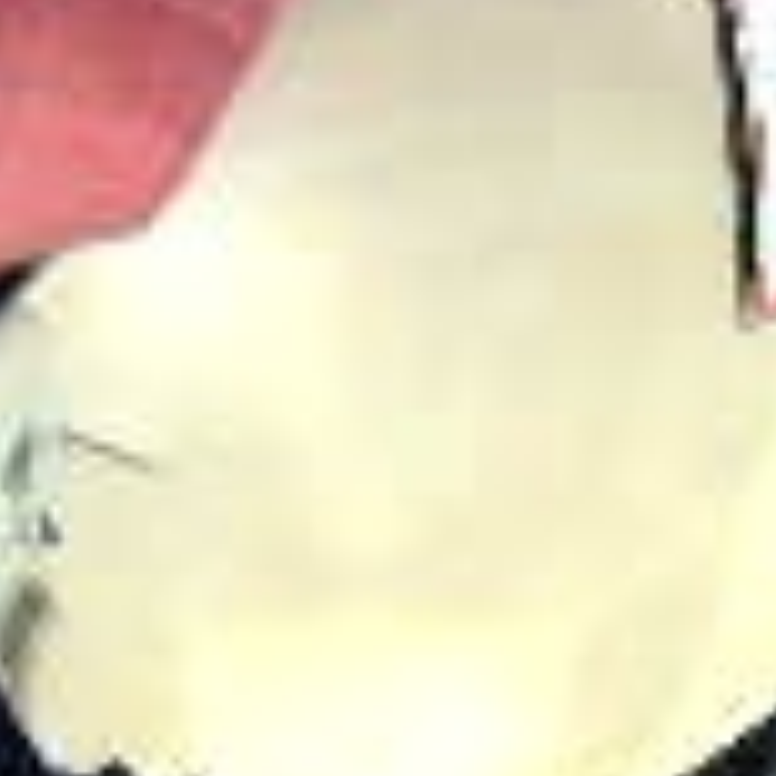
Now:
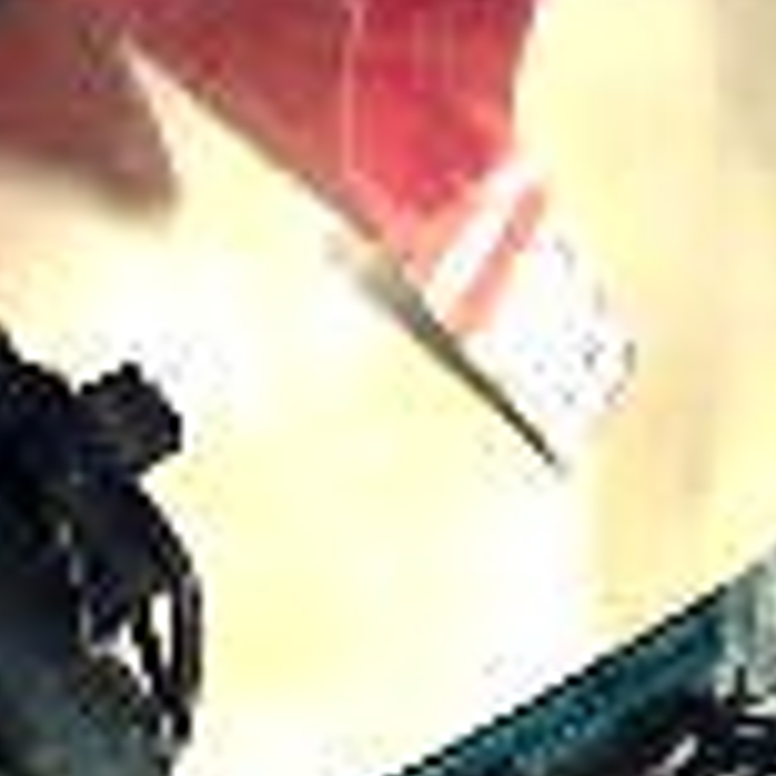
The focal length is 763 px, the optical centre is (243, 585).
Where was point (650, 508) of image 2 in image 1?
out of view
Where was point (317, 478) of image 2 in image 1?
[410, 526]
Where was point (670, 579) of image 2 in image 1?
out of view
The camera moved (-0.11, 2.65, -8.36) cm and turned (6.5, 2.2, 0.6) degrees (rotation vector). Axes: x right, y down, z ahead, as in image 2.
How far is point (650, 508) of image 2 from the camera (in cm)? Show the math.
In image 1: out of view, so can't triangulate
Depth ≈ 22.2 cm
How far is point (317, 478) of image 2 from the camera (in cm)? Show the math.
In image 1: (410, 526)
Lens distortion: small
Corrected for the turn = (410, 526) rotated by (-6.5, -2.2, -0.6) degrees = (379, 611)
Disparity in y = 611 - 478 = 133 px
Pixels from centre = 611 - 585 = 26 px
Depth = (focal length · move down - pixels from centre · move ahead) / disparity = (763 · 2.65 - 26 · (-8.36)) / 133 = (2021.95 - (-217.36)) / 133 = 2239.31 / 133 = 16.8 cm
